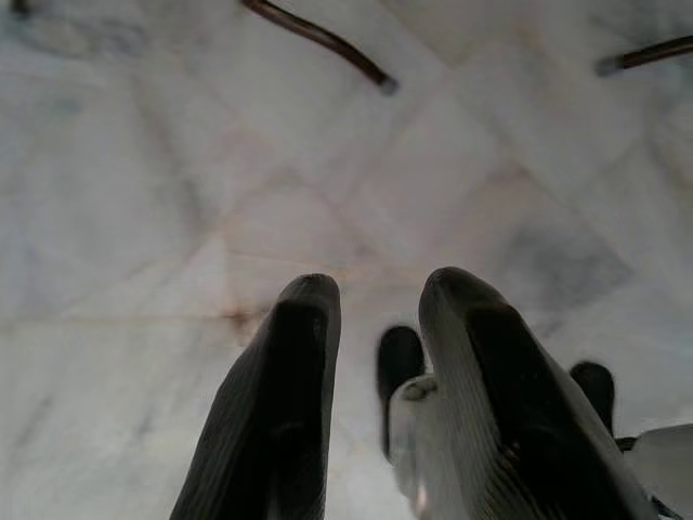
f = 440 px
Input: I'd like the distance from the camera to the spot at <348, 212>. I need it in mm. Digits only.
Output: 677
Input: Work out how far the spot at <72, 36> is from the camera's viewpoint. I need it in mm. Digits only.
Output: 832
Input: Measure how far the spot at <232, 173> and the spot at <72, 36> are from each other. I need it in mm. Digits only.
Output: 461
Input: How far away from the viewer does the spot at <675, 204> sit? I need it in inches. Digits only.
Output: 28.4
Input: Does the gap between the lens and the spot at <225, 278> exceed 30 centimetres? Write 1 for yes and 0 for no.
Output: 1
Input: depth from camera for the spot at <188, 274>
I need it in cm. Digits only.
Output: 68.0
